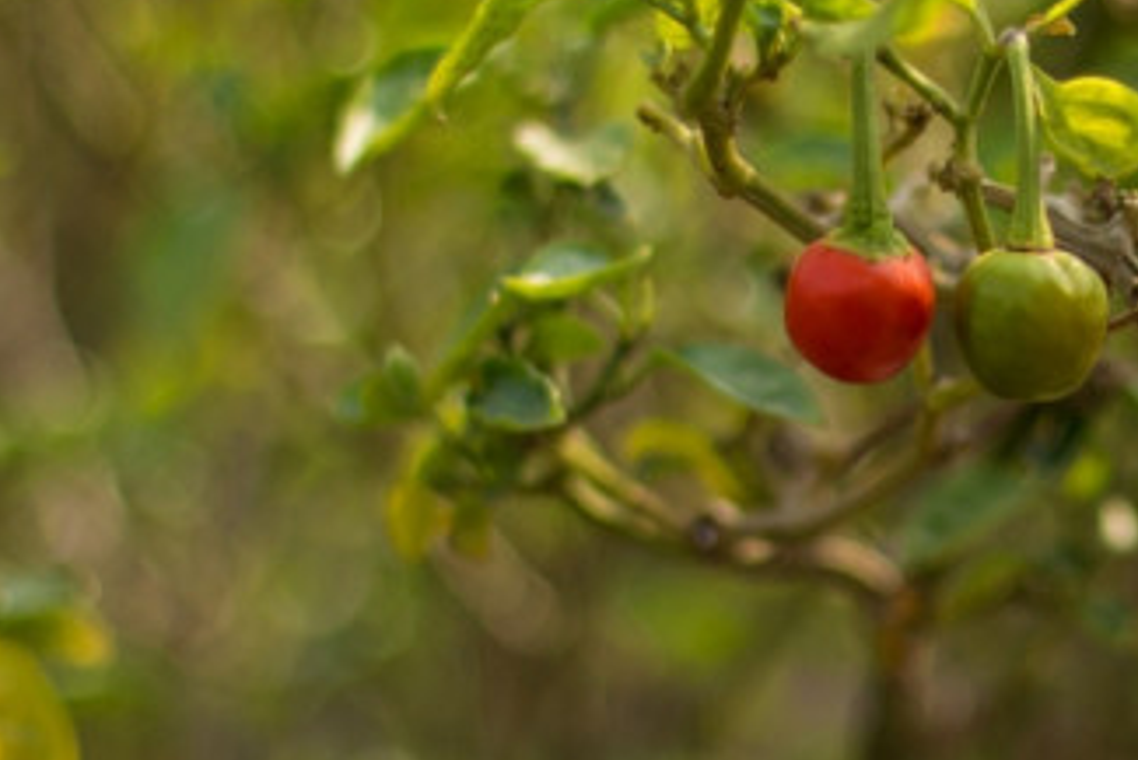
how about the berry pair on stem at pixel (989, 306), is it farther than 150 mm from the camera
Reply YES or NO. YES.
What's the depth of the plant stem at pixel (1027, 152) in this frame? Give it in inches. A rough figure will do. It's roughly 12 in from the lens.
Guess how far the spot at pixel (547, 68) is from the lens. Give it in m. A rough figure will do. Around 0.40 m.
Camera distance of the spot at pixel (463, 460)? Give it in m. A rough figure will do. I'd estimate 0.37 m.
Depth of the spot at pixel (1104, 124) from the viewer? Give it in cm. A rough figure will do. The spot at pixel (1104, 124) sits about 33 cm away.
